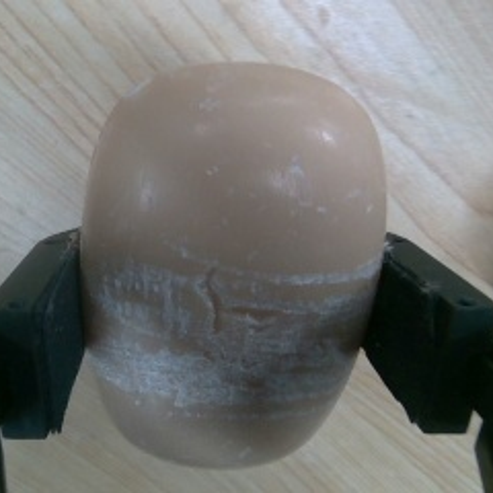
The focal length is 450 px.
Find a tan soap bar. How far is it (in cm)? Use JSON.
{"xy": [233, 231], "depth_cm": 6.8}
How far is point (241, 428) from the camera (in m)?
0.081
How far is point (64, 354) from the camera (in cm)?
7.6
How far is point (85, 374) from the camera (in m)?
0.159
